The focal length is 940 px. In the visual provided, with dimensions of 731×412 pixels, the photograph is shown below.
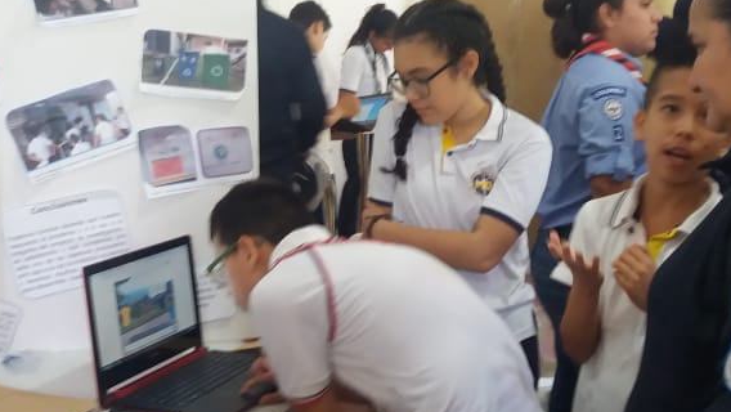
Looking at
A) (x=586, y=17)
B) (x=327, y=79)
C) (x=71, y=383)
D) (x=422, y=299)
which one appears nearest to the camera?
(x=422, y=299)

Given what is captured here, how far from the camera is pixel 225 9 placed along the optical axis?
202 centimetres

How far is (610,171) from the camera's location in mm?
2205

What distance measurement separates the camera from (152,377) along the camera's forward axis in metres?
1.73

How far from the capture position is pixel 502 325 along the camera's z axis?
5.14 feet

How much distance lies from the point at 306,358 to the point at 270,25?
1.50 metres

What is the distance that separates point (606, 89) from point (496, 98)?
1.44 feet

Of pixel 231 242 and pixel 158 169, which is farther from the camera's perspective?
pixel 158 169

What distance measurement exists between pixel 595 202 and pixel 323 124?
4.32ft

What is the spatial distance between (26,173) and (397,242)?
0.71 m

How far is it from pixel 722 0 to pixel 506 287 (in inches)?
38.8

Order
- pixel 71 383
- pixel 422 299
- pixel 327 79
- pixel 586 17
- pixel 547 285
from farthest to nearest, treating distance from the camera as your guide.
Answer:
pixel 327 79, pixel 586 17, pixel 547 285, pixel 71 383, pixel 422 299

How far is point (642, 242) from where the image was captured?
1.50 metres

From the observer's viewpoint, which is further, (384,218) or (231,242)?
(384,218)

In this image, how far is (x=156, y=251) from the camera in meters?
1.79

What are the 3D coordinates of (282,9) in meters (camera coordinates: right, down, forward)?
(-0.41, -0.98, 4.76)

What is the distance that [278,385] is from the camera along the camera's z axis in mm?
1477

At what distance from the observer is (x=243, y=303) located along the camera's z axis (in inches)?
64.7

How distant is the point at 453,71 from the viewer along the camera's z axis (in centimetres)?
187

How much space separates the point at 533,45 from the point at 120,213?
301 centimetres

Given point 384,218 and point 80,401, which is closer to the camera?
point 80,401

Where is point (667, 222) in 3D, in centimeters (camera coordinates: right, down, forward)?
(49, 3, 149)

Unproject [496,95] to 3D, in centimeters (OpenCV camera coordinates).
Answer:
(28, -23, 199)
